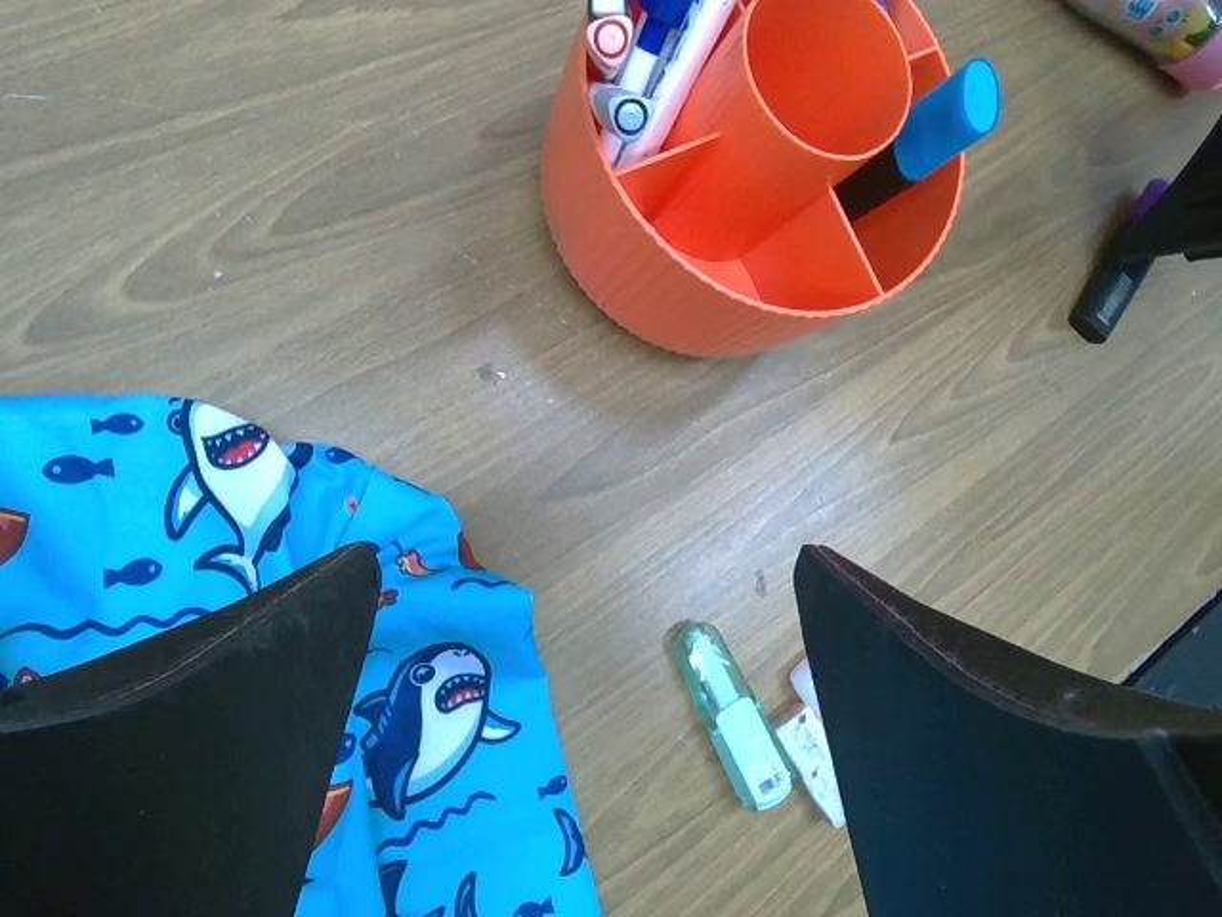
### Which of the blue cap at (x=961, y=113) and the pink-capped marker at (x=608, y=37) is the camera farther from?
the blue cap

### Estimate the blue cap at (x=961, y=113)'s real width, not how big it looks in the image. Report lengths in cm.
roughly 2.1 cm

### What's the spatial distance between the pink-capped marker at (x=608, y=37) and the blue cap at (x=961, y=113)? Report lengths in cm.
roughly 11.8 cm

